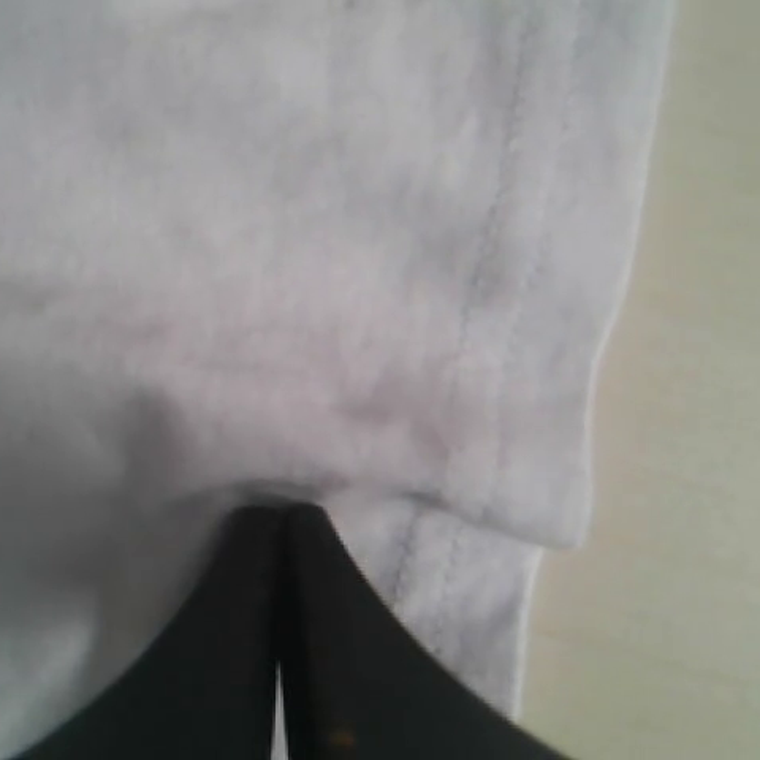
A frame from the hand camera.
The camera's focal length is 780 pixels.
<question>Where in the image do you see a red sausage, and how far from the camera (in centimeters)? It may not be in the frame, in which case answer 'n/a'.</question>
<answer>n/a</answer>
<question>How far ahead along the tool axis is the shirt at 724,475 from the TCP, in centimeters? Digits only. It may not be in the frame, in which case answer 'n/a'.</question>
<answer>0.7</answer>
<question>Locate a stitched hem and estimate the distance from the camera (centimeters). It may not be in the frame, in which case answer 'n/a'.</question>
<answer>486,315, 12.2 centimetres</answer>
